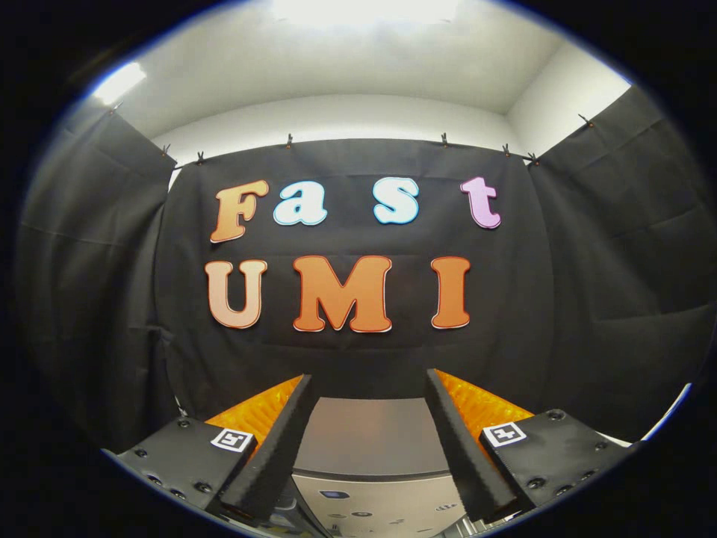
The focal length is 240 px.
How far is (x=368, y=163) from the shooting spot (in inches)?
48.28

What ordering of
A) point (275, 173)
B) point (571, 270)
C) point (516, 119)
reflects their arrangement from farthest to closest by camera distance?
point (516, 119) > point (275, 173) > point (571, 270)

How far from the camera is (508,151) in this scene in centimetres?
137.1

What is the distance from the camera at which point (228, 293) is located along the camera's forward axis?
3.396ft

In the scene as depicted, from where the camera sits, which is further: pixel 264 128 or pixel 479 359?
pixel 264 128

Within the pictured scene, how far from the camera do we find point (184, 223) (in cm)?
114.1

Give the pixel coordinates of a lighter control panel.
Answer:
(370,504)

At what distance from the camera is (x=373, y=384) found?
3.095 feet

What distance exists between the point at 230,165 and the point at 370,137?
3.061 feet

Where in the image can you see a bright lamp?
(362, 9)

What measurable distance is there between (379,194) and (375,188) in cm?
4.6

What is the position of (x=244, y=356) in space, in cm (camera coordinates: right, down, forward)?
(-53.3, 45.4, 98.0)

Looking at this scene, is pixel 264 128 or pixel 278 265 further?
pixel 264 128

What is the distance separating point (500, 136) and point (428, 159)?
6.377 feet

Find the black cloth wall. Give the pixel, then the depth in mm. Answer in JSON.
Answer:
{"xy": [347, 359], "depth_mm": 967}

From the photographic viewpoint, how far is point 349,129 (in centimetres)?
211.1

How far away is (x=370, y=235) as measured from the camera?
1.096 meters

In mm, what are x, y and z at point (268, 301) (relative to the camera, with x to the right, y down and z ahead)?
(-398, 160, 1019)

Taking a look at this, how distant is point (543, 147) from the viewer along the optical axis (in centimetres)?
171.9

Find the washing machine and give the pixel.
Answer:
(362,437)

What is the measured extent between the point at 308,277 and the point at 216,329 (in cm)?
55.9
